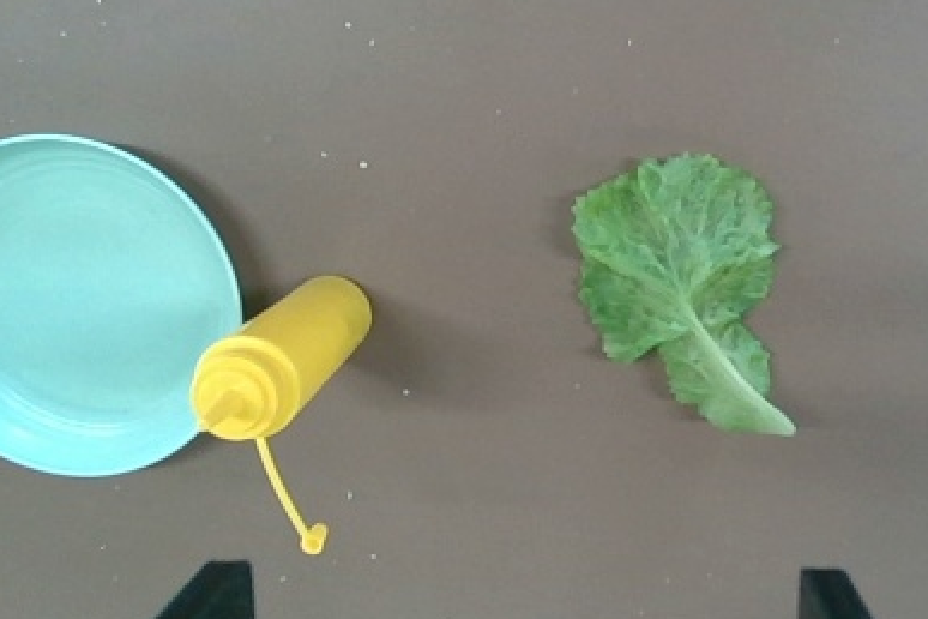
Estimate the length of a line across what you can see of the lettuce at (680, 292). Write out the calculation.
Real size ≈ 14.0 cm
Edge pixels: (668, 158), (691, 404)
Apparent size = sqrt((691 - 668)^2 + (404 - 158)^2) = 247 px
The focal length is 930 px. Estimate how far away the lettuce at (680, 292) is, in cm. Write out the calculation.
Depth = focal length * real size / apparent size = 930 * 14.0 / 247 = 52.7 cm
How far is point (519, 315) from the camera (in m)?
0.54
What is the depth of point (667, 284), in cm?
51.6
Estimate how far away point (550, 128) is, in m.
0.52
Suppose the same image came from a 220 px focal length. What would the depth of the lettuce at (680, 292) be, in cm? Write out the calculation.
Depth = focal length * real size / apparent size = 220 * 14.0 / 247 = 12.5 cm
